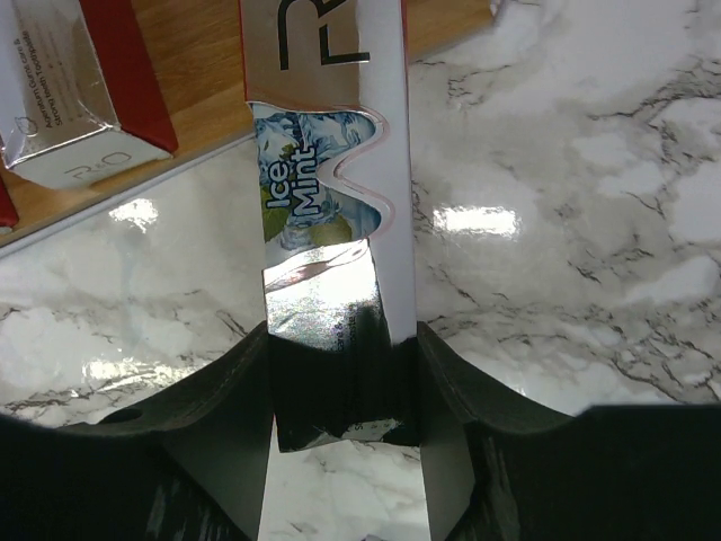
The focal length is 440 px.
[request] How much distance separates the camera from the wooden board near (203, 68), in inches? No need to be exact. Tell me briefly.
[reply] About 7 inches from the camera.
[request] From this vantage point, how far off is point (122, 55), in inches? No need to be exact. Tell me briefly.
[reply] Close to 7 inches.
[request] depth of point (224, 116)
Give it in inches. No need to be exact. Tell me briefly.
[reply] About 7 inches.
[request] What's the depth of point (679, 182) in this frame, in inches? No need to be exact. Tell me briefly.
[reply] Its depth is about 7 inches.
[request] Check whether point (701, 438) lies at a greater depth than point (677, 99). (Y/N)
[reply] N.
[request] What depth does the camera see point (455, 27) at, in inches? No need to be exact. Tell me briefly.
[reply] 7 inches or so.
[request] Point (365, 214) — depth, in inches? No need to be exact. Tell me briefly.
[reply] Point (365, 214) sits about 5 inches away.
